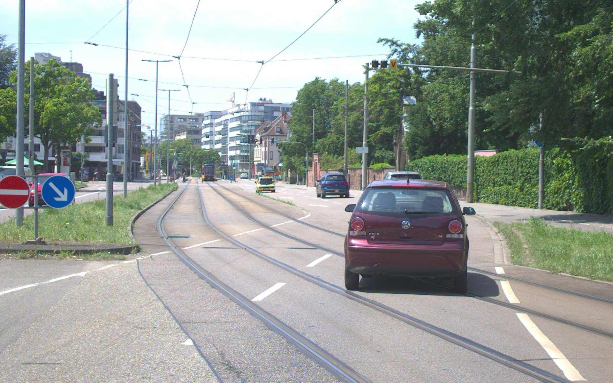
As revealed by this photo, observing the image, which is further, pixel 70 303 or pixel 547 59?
pixel 547 59

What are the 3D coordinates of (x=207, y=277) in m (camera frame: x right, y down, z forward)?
(-1.41, 1.28, 15.79)

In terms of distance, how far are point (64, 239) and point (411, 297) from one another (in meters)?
8.52

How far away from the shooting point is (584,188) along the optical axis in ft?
132

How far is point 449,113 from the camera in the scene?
66005 millimetres

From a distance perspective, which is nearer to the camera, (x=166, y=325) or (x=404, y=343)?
(x=404, y=343)

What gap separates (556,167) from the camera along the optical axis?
4343 centimetres

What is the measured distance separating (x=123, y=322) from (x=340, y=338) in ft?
7.61

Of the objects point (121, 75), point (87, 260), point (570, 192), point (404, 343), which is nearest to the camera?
point (404, 343)

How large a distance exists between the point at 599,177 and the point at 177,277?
85.5ft

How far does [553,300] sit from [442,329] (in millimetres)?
3207

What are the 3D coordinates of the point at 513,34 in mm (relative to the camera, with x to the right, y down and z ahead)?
(6607, -4795, 34516)

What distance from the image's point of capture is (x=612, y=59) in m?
29.7

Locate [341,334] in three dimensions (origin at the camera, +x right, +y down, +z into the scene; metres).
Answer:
(0.35, 1.38, 10.30)

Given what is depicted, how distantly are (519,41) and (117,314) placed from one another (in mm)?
25826

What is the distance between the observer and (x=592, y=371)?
28.1ft

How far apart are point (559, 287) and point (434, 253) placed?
279cm

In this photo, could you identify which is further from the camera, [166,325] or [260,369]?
[166,325]

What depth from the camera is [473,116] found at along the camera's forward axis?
65.1 metres

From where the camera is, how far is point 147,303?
1258 centimetres

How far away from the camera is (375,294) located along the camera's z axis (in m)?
13.7

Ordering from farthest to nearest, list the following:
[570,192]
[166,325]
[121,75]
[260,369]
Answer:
1. [570,192]
2. [121,75]
3. [166,325]
4. [260,369]

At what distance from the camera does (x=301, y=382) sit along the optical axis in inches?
312
